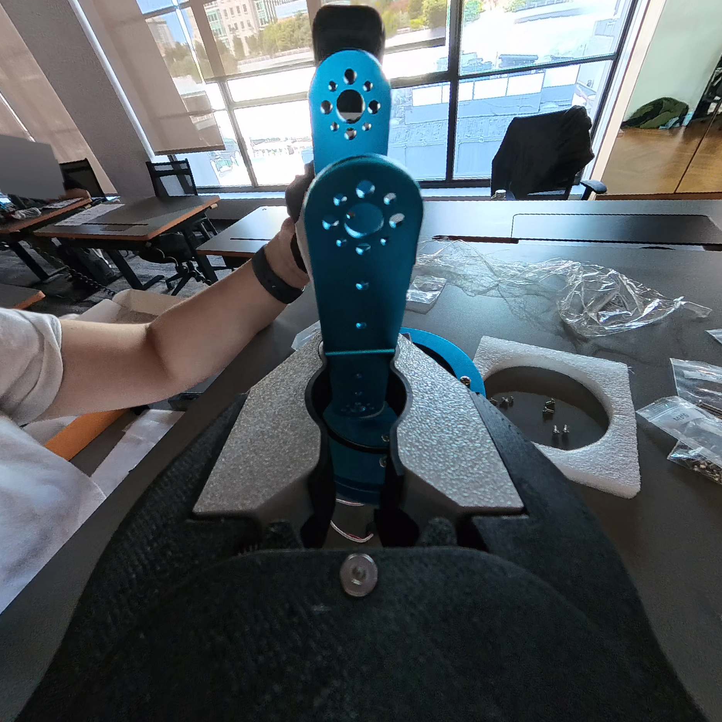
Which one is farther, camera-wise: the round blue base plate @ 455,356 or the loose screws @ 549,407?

loose screws

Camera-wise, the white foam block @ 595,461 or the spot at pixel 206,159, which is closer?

white foam block @ 595,461

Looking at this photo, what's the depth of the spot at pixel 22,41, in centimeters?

354.7

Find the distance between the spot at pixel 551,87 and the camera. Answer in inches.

99.7

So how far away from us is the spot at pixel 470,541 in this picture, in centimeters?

6.2

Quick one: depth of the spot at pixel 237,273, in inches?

13.7

